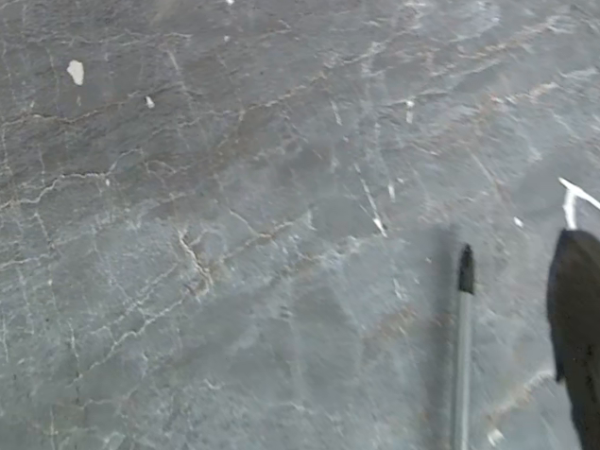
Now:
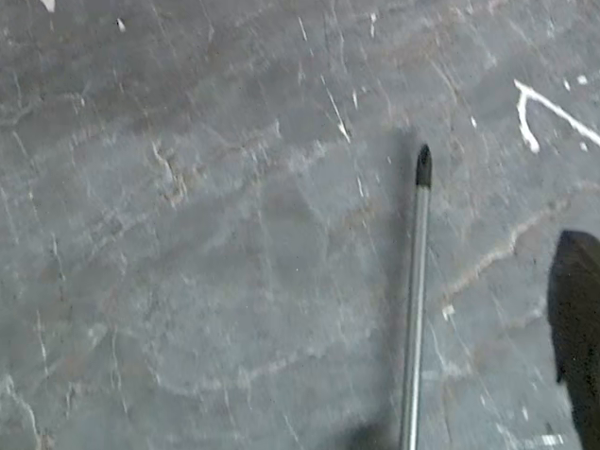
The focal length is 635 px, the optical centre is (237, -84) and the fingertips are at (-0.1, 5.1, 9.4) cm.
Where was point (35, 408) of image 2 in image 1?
out of view
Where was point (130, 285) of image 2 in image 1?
[151, 388]
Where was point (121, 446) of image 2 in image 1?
out of view
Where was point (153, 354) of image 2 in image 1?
out of view
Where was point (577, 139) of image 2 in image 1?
out of view
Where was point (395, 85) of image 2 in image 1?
[433, 177]
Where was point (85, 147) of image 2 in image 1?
[108, 231]
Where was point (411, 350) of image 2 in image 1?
out of view
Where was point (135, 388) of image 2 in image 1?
out of view
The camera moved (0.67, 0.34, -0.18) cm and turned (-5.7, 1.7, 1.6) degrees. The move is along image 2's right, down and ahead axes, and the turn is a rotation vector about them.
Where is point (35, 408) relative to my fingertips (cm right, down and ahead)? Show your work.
In image 1: out of view, so can't triangulate
Depth by eye ≈ 21.7 cm
Right of the camera ≈ -6.9 cm
Down from the camera ≈ 15.8 cm
Offset = (right, down, depth) - fingertips = (-6.9, 15.8, 21.7) - (-0.1, 5.1, 9.4) = (-6.8, 10.7, 12.3) cm
Would the fingertips close on that exact spot? no
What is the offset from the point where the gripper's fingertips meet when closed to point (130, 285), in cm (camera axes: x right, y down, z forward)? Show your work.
In image 1: (151, 388)
Lens distortion: small, but non-square pixels can throw off triangulation
Depth by eye ≈ 23.1 cm
Right of the camera ≈ -3.9 cm
Down from the camera ≈ 12.6 cm
Offset = (right, down, depth) - fingertips = (-3.9, 12.6, 23.1) - (-0.1, 5.1, 9.4) = (-3.8, 7.5, 13.7) cm
Would the fingertips close on that exact spot? no
